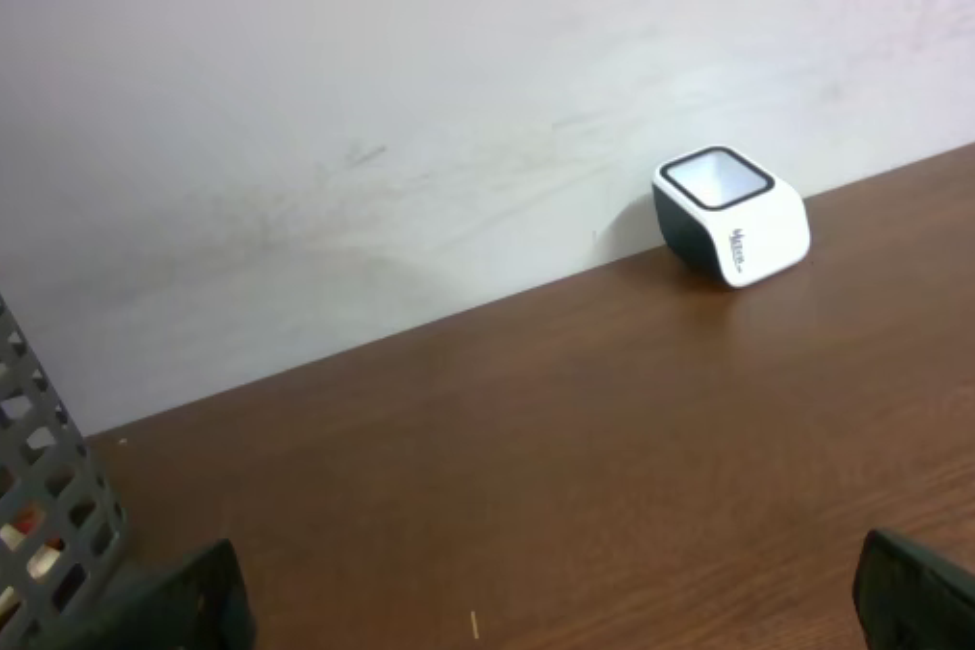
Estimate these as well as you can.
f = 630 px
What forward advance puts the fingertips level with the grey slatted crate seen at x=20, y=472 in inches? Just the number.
7.0
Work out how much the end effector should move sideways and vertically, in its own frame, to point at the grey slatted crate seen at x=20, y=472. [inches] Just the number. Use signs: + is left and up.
[10.5, -4.7]
